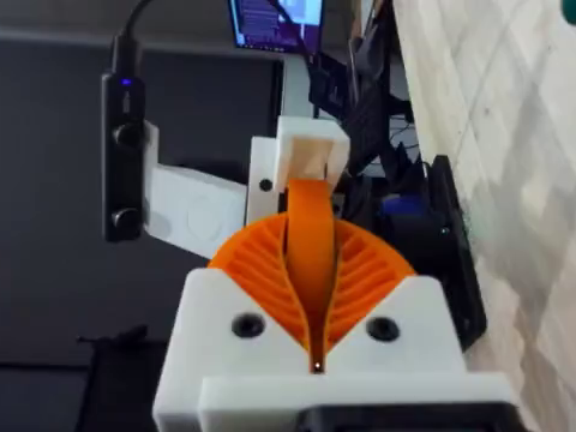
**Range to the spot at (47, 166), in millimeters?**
~3005 millimeters

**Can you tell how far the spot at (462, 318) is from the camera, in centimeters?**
~38.3 centimeters

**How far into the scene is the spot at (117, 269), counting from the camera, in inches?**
~104.9 inches

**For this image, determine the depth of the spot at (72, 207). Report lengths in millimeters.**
~2876 millimeters

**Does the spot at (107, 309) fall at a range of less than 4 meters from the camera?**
yes

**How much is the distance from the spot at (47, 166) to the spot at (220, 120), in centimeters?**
~119.2 centimeters

